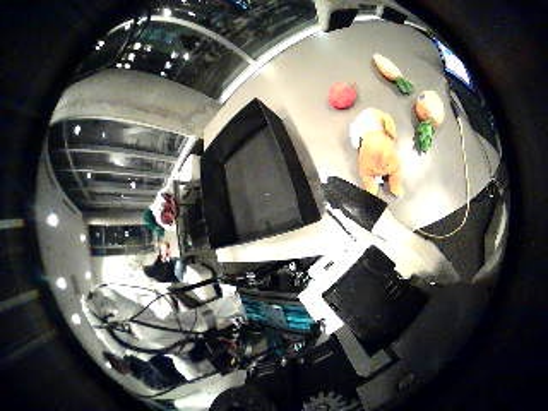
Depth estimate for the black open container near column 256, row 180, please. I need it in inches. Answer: ~19.3 inches
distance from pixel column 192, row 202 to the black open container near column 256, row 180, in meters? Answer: ~2.538 meters
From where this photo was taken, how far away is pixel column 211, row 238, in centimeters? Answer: ~44.9 centimeters
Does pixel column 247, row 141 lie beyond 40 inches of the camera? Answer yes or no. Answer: no
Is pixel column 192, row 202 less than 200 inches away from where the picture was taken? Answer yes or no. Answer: yes
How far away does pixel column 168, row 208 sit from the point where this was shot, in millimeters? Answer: ~1347 millimeters
